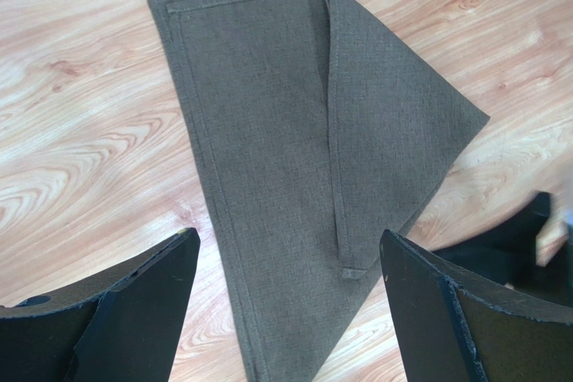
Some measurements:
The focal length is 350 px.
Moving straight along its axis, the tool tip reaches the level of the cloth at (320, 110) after 8.4in.
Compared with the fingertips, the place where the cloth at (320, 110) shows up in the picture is higher.
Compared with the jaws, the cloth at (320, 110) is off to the right.
